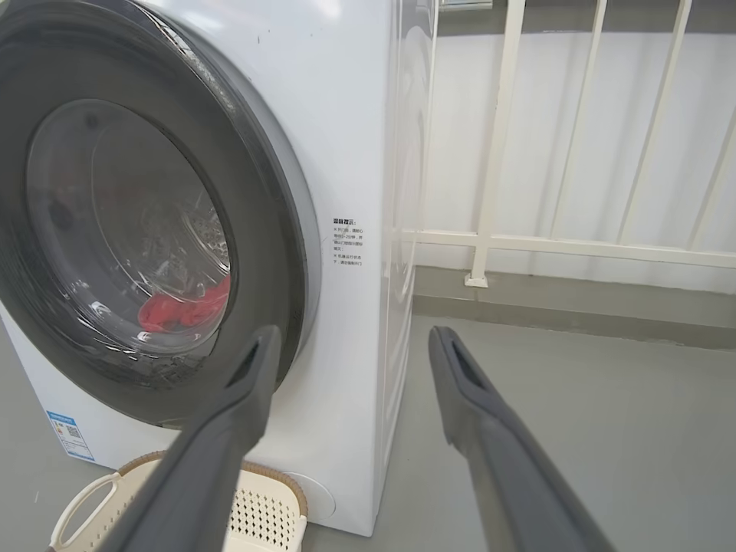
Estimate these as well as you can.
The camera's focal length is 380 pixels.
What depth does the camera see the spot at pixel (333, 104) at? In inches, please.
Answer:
12.8 in
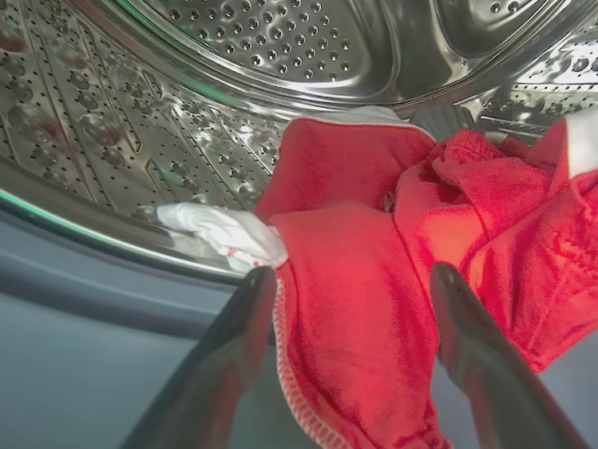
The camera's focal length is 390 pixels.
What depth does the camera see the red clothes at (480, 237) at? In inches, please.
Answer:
4.6 in
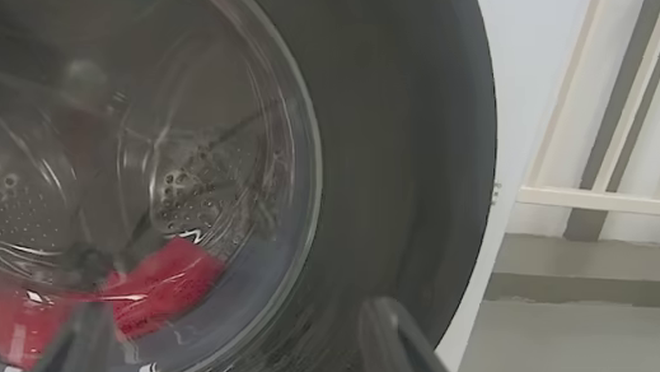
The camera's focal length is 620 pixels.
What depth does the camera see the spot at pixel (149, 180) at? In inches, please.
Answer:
16.9 in
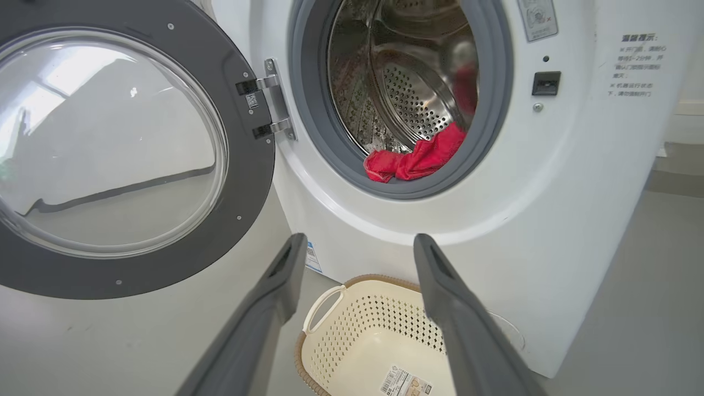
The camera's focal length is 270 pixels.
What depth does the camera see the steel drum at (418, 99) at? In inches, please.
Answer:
27.6 in
